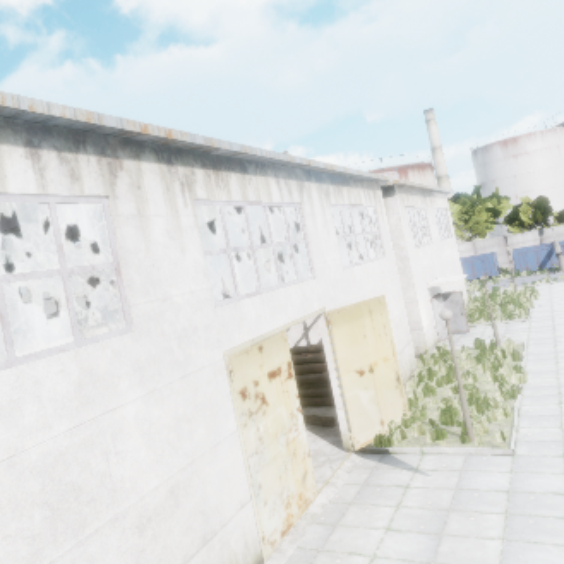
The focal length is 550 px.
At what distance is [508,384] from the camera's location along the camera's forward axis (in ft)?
64.6

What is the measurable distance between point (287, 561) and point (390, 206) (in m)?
18.7

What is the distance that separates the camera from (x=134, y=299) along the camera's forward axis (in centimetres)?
817

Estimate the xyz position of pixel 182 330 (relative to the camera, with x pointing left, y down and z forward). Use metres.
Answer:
(1.73, 0.81, 9.22)

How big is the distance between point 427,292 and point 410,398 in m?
10.9

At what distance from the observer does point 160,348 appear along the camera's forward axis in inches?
338

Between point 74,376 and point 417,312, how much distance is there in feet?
70.7

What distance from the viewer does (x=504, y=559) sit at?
32.8 feet

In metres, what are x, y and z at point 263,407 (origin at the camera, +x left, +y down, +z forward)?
(0.46, 2.53, 11.33)

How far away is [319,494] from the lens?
43.2ft

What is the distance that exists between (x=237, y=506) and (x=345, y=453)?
6.18m

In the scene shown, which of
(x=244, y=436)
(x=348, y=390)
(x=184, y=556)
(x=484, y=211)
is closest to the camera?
(x=184, y=556)

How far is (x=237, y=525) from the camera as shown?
32.2 feet

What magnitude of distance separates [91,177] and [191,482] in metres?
5.06

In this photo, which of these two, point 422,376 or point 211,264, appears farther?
point 211,264

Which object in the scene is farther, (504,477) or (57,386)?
(504,477)

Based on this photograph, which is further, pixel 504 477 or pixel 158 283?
pixel 504 477

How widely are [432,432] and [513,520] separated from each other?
4.58 m

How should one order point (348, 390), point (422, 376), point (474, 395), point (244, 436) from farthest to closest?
1. point (422, 376)
2. point (474, 395)
3. point (348, 390)
4. point (244, 436)

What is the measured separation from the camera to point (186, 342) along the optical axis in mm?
9256

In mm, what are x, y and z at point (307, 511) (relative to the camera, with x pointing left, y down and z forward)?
(-458, 4984, 12379)

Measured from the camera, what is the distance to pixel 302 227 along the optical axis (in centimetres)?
1530

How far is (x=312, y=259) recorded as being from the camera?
15.4 meters
